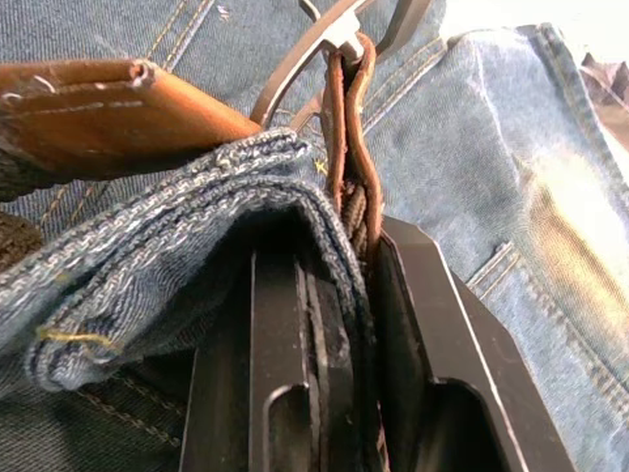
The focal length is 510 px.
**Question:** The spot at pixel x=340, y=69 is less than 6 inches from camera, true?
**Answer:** yep

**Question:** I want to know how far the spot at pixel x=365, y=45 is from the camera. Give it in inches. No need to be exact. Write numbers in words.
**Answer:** three inches

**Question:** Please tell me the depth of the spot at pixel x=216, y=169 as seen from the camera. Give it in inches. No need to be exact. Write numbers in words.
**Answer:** three inches

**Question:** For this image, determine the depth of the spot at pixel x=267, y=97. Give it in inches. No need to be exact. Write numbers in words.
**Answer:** three inches

